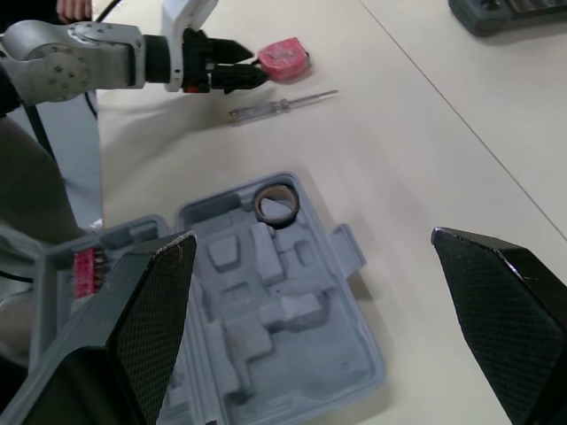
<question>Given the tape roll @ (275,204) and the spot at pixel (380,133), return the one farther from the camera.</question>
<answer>the spot at pixel (380,133)</answer>
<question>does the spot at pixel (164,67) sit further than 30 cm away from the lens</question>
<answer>yes</answer>
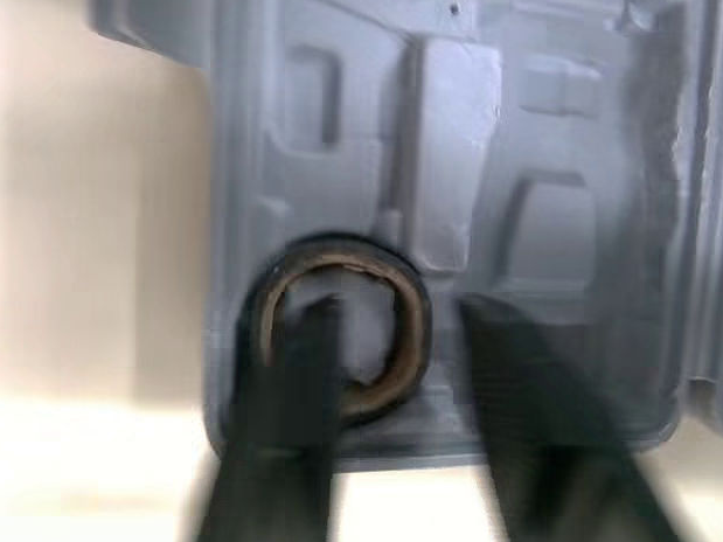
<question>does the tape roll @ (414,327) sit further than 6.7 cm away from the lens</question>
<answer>yes</answer>
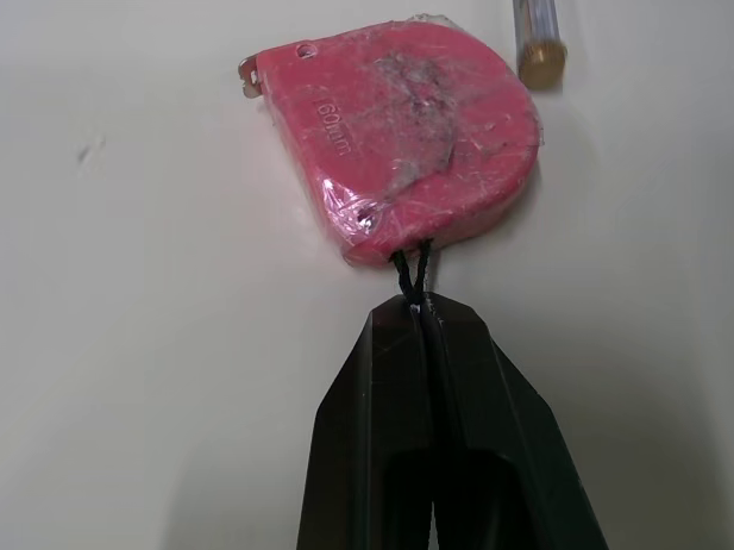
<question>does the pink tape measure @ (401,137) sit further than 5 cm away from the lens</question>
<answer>yes</answer>
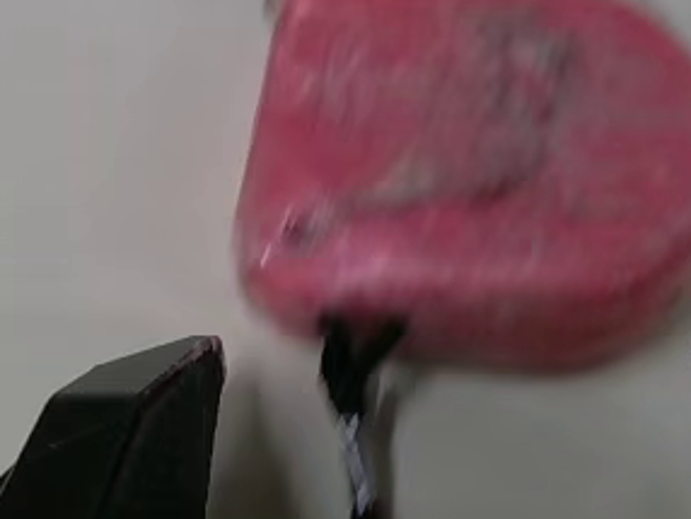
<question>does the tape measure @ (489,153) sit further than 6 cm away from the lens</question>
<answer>yes</answer>
